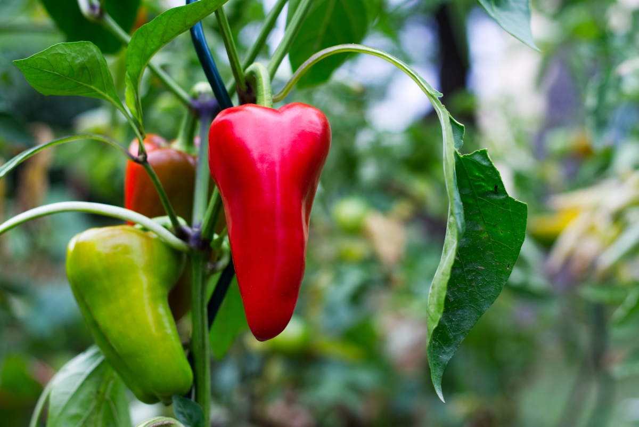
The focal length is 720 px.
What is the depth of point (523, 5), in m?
0.367
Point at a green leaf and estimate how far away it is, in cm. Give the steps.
Location: (474, 259)
Edges: (440, 397), (497, 170)
Span in the image = √((497 − 440)² + (397 − 170)²) = 234 px
True span ≈ 10.0 cm
Distance = focal length × true span ÷ span in the image = 720 × 10.0 ÷ 234 = 30.8 cm
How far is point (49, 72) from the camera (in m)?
0.324
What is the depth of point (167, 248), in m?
0.352
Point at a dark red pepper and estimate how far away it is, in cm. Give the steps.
Location: (268, 201)
Edges: (268, 109), (268, 339)
Span in the image = 339 − 109 = 230 px
True span ≈ 9.8 cm
Distance = focal length × true span ÷ span in the image = 720 × 9.8 ÷ 230 = 30.7 cm
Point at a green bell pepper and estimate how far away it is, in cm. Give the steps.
Location: (131, 306)
Edges: (102, 228), (167, 403)
Span in the image = √((167 − 102)² + (403 − 228)²) = 187 px
True span ≈ 8.8 cm
Distance = focal length × true span ÷ span in the image = 720 × 8.8 ÷ 187 = 33.9 cm
